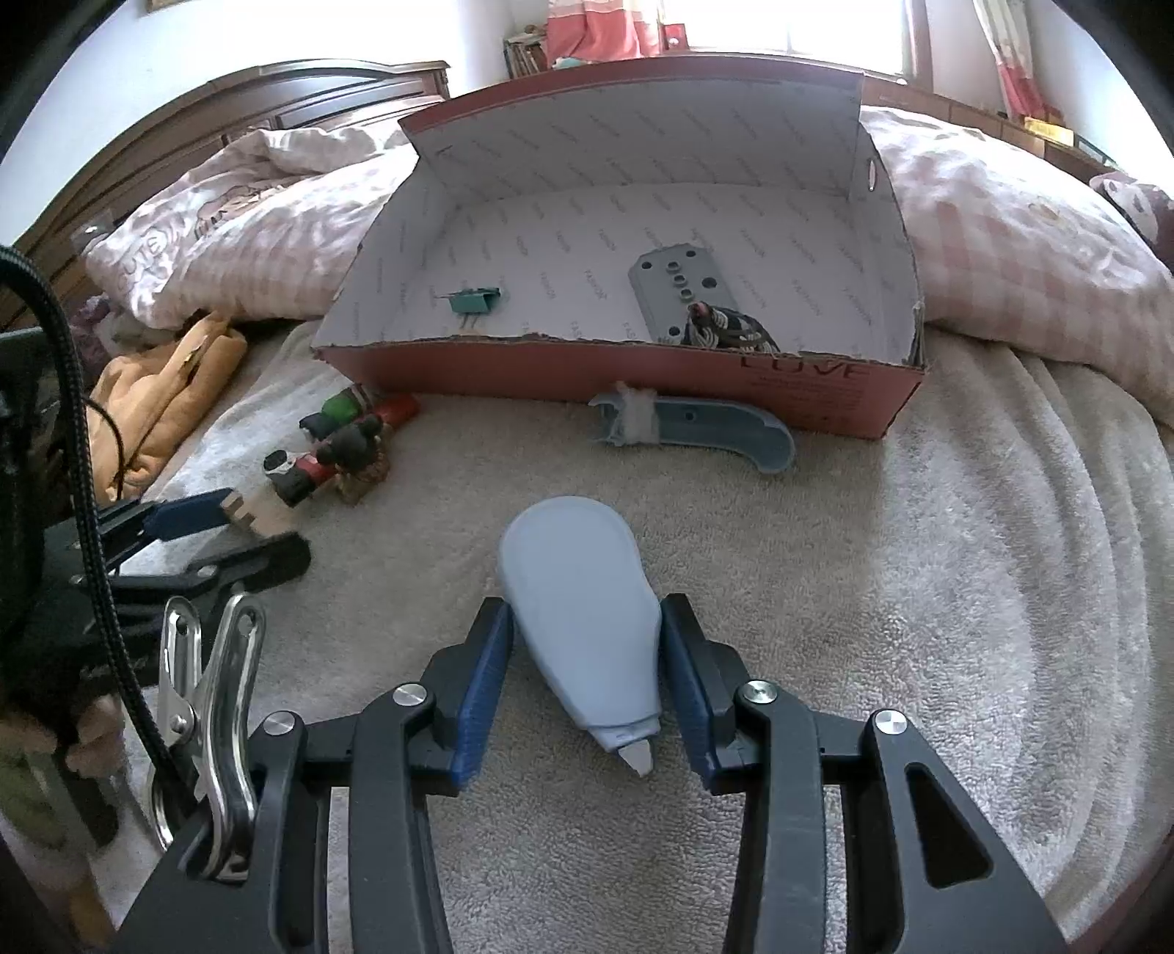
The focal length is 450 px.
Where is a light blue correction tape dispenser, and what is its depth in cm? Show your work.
Position in the image: (585, 604)
Opposite edges: (535, 660), (659, 613)
Size in pixels = sqrt((659 - 535)**2 + (660 - 613)**2) = 133 px
True size ~ 3.4 cm
Depth = focal length * true size / size in pixels = 450 * 3.4 / 133 = 11.5 cm
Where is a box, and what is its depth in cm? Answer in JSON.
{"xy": [540, 187], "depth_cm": 25.2}
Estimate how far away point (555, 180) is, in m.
0.245
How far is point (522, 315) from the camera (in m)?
0.220
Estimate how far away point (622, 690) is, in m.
0.099
